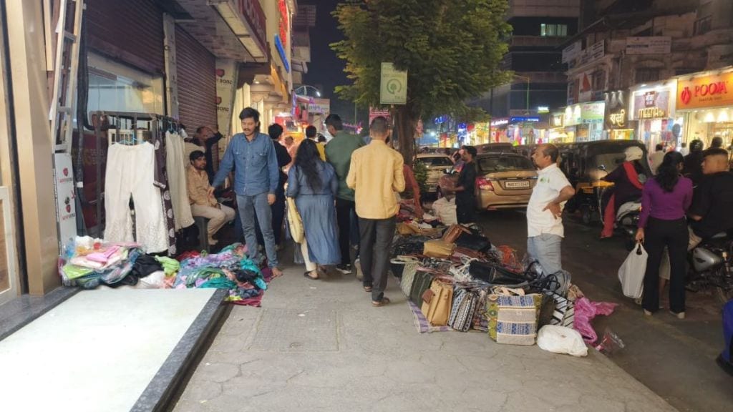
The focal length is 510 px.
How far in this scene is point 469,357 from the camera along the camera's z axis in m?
4.23

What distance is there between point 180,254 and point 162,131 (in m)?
1.70

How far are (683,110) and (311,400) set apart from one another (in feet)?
75.4

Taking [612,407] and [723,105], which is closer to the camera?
[612,407]

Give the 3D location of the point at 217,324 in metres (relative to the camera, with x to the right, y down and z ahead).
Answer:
(-1.39, 1.11, 4.78)

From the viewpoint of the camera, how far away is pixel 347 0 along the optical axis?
14281 mm

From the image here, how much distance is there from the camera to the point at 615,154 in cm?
1212

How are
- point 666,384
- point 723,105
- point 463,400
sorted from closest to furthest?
point 463,400 → point 666,384 → point 723,105

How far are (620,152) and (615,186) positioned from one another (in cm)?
373

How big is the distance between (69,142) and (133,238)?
1317mm

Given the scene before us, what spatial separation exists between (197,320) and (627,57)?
36049 mm

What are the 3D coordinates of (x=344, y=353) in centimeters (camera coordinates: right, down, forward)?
(-18, 123, 424)

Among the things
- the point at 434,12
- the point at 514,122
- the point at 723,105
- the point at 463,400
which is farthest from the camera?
the point at 514,122

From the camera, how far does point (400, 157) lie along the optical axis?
5.31 meters

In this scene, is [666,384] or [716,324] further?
[716,324]

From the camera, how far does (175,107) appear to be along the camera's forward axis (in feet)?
29.0

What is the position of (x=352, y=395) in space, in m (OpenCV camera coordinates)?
(-0.10, 1.32, 3.54)

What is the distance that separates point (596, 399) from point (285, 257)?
4982 mm

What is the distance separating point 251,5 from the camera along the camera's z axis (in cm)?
935

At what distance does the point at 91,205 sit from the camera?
6016 mm

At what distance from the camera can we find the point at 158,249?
598 centimetres

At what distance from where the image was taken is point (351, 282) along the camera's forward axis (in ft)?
20.8

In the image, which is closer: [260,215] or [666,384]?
[666,384]
